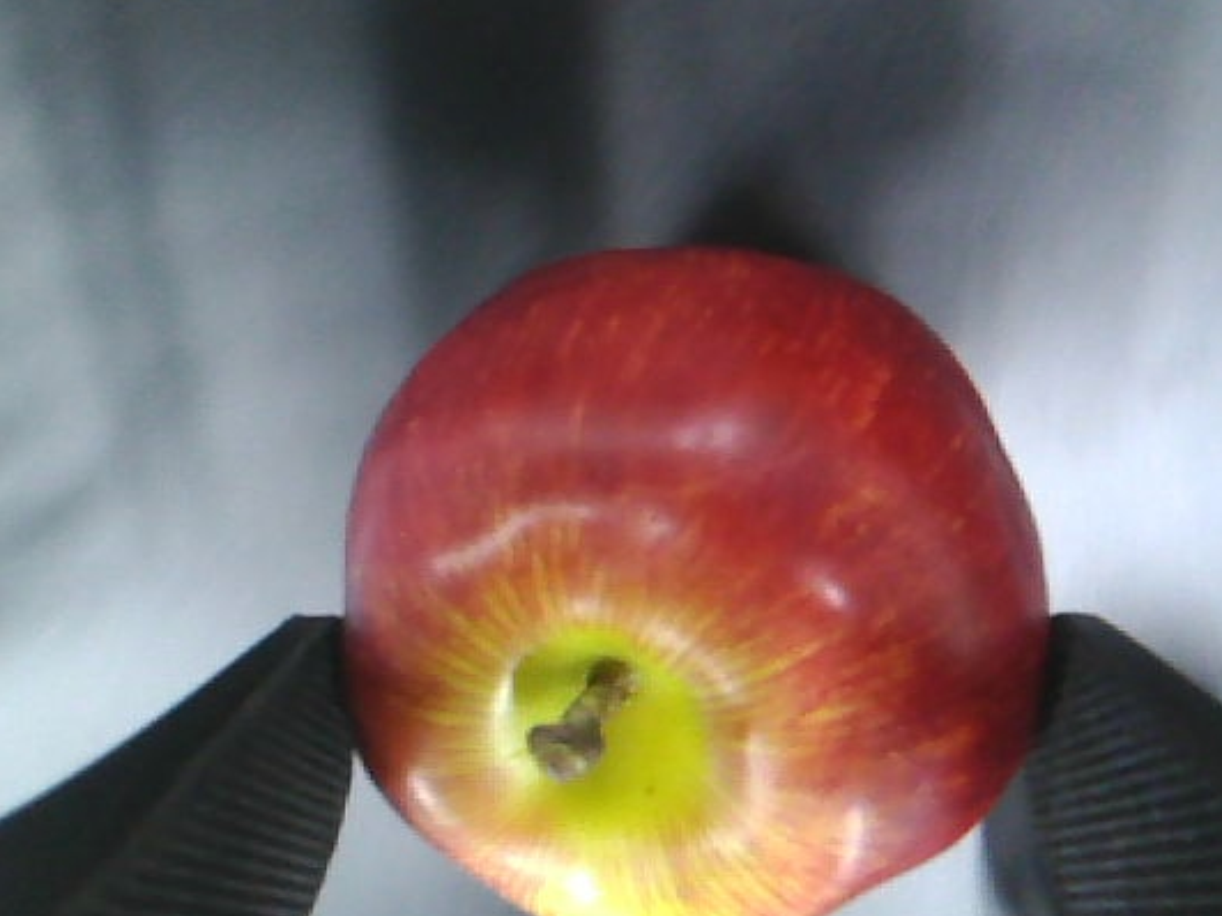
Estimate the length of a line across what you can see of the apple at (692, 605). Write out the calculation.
True span ~ 7.1 cm
Edge pixels: (348, 605), (1045, 605)
Span in the image = 1045 - 348 = 697 px
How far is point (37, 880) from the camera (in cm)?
7.6
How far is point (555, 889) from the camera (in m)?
0.112
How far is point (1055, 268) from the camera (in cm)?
17.2
